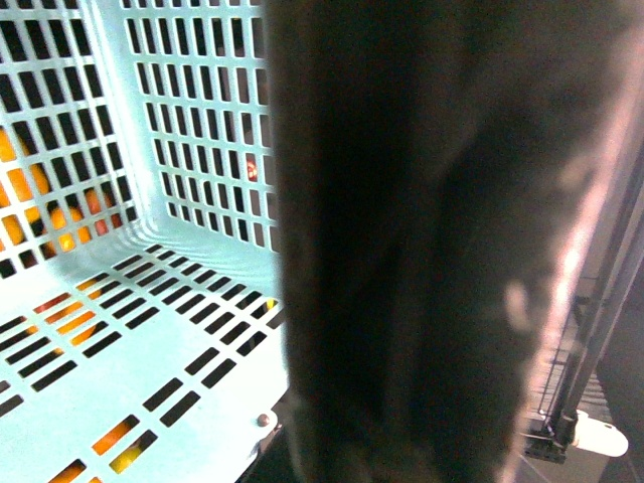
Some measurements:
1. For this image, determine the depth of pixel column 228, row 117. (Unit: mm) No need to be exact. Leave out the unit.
274
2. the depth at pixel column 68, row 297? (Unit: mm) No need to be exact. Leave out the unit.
286
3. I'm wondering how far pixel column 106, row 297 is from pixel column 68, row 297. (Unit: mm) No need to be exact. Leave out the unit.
27
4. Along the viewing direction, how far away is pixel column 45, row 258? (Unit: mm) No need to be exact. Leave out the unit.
288
